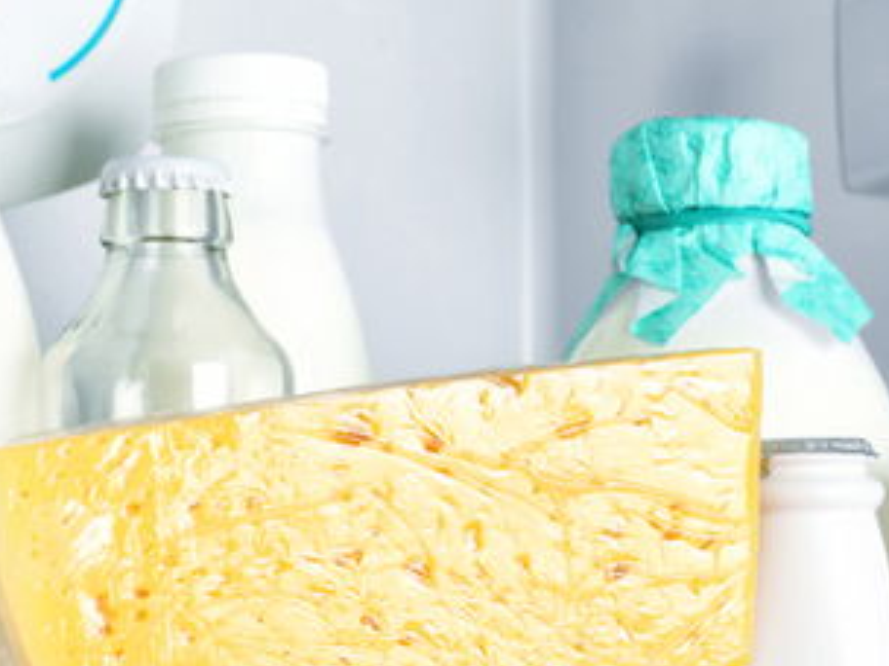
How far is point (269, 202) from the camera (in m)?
0.886
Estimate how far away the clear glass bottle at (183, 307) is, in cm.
77.8
